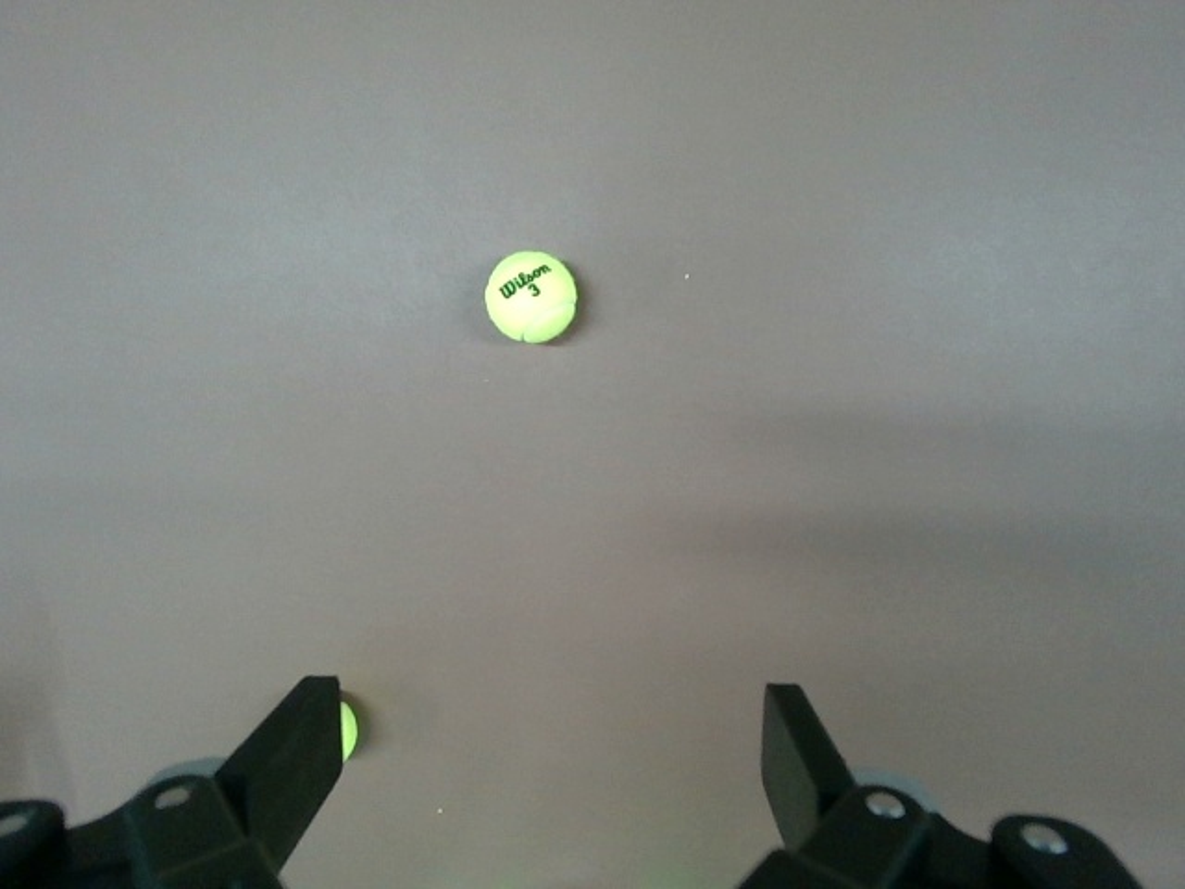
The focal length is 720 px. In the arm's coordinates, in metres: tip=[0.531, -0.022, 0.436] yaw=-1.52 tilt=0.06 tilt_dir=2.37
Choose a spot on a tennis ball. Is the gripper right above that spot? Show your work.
Tennis ball: at (532, 287)
Spot straight below the gripper: (610, 457)
Offset right in the image: about -0.053 m
Offset up in the image: about 0.134 m
Image right, in the arm's axes = (cos(yaw), sin(yaw)) = (cos(-1.52), sin(-1.52)) = (0.051, -0.999)
Image up, in the arm's axes = (-sin(yaw), cos(yaw)) = (0.999, 0.051)
Move = offset right * image right + offset up * image up = -0.053 * (0.051, -0.999) + 0.134 * (0.999, 0.051) = (0.131, 0.060) m
Target = tip + move = (0.531, -0.022) + (0.131, 0.060) = (0.662, 0.038) m
Distance to move = sqrt(0.131^2 + 0.060^2) = 0.144 m
Lined up (within 0.02 m)? 0.144 >= 0.02, so no
